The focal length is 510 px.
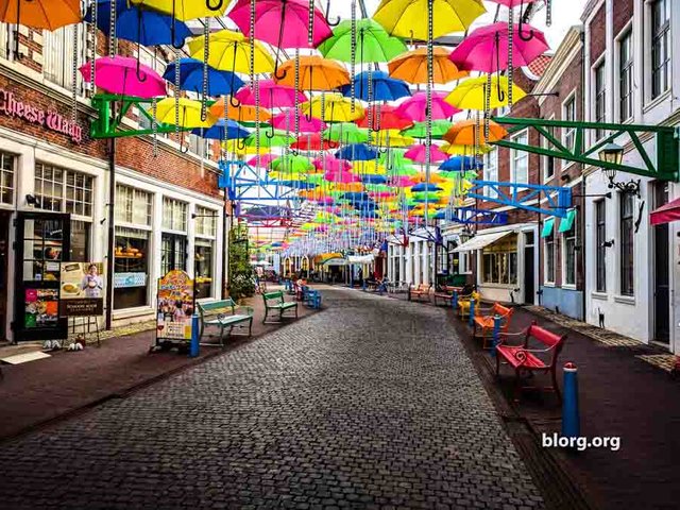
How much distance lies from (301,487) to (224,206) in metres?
17.3

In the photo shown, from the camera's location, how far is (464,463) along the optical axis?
4.48 m

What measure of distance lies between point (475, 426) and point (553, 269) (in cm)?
1590

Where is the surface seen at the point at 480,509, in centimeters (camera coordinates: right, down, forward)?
(100, 181, 363)

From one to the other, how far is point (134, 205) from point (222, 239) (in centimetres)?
642

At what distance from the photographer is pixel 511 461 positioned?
4535 millimetres

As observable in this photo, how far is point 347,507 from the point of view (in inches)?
143

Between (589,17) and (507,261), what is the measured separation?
12.5 metres

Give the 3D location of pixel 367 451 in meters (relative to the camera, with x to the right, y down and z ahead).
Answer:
(0.25, 1.82, 4.73)

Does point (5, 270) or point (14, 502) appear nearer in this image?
point (14, 502)

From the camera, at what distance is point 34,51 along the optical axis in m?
10.1

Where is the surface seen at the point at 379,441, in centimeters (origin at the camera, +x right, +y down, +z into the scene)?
(39, 183, 499)

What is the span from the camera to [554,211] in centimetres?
1761

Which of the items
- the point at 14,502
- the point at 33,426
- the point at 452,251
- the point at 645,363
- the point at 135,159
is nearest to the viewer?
the point at 14,502

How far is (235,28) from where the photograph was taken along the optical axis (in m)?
11.5

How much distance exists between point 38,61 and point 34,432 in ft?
26.7

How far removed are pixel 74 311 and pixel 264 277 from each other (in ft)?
104

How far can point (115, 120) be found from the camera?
37.4 feet

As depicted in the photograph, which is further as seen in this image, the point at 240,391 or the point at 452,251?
the point at 452,251

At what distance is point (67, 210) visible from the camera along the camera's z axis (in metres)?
11.4

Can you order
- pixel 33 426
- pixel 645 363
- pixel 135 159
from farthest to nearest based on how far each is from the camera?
pixel 135 159, pixel 645 363, pixel 33 426

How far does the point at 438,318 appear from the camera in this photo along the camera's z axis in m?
17.6
